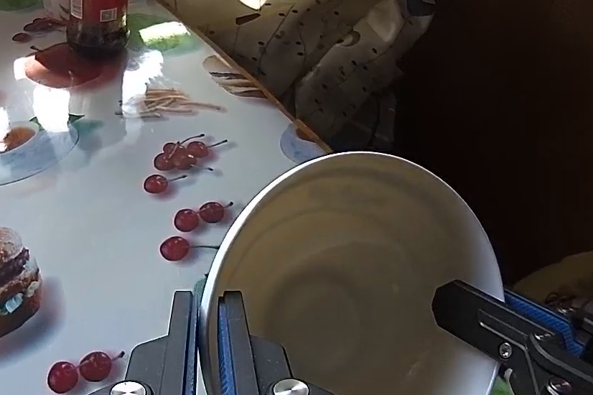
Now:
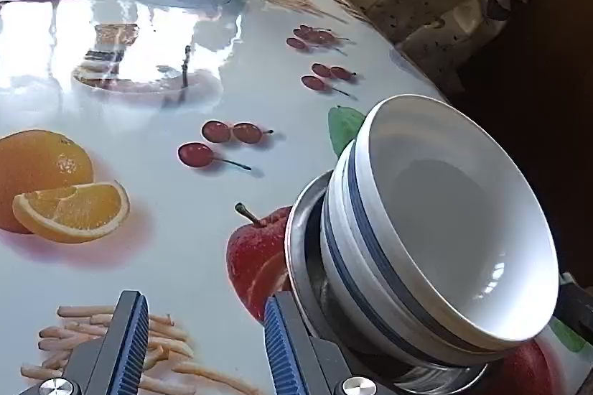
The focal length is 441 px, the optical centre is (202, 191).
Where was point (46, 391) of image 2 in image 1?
on the gripper
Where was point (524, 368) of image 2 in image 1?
out of view
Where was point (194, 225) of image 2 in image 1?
out of view
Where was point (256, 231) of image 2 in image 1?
out of view
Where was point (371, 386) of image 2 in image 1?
on the gripper
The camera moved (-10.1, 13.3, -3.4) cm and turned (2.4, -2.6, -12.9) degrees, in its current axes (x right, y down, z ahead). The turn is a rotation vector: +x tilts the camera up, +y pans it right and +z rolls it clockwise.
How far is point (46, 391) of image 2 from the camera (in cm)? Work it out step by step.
Same point in image 1: it moves with the camera, so can't triangulate
Depth by eye ≈ 7.6 cm
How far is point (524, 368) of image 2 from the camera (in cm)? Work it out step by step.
Same point in image 1: out of view, so can't triangulate
Depth by eye ≈ 20.5 cm
